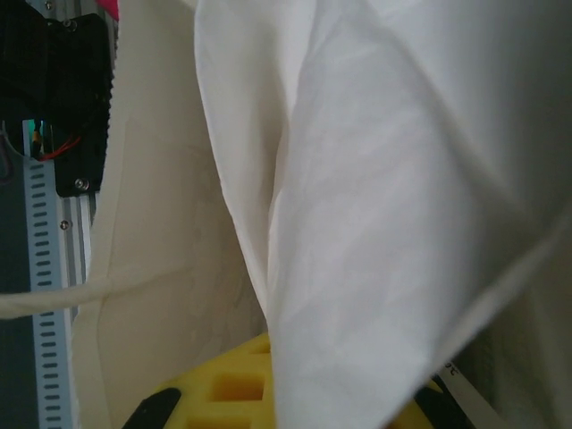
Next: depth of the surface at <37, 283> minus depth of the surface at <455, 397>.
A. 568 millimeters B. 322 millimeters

B.

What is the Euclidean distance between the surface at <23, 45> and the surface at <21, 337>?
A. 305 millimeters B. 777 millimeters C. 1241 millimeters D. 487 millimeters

A.

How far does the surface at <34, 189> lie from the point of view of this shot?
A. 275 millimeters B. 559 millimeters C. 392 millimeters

C.

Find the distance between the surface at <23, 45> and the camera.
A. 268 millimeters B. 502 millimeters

A.

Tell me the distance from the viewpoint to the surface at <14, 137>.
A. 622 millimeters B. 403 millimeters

B.

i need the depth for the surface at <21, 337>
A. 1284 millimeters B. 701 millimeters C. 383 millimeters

C.

